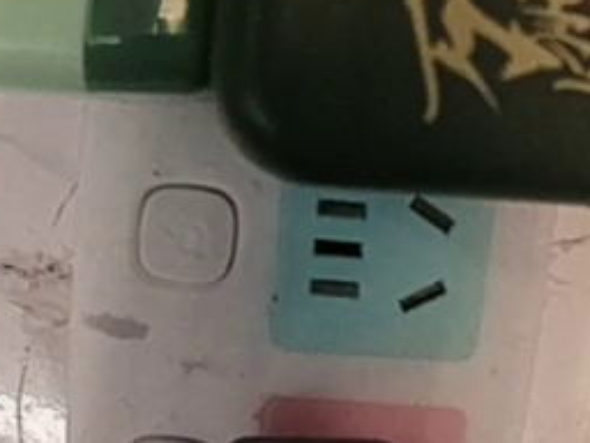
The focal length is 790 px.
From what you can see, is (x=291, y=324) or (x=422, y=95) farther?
(x=291, y=324)

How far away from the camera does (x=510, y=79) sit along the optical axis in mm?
63

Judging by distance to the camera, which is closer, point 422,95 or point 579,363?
point 422,95

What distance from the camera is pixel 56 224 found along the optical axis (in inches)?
6.02

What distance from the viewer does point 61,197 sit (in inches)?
5.99

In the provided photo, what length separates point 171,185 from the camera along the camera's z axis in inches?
4.87

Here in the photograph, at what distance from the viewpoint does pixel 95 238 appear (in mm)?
124

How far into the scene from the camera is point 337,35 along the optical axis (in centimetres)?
6.2

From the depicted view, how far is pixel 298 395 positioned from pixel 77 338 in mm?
37

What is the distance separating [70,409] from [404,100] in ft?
0.291

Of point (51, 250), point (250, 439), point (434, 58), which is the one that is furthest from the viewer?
point (51, 250)

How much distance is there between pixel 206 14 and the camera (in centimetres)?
7.7

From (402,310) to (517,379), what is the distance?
24 mm

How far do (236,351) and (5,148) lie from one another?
0.211ft

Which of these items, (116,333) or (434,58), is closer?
(434,58)

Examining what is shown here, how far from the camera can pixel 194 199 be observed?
0.124 m

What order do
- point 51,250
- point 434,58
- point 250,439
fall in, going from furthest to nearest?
point 51,250 → point 250,439 → point 434,58

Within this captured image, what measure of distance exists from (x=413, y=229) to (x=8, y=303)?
84 mm

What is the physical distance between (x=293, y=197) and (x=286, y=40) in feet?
0.206

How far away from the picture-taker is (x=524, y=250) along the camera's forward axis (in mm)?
126

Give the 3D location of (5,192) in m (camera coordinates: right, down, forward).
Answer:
(-0.058, -0.005, 0.152)

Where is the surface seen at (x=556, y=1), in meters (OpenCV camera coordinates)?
(0.022, -0.018, 0.063)

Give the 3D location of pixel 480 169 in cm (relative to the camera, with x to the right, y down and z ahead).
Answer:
(1.5, -0.4, 6.5)
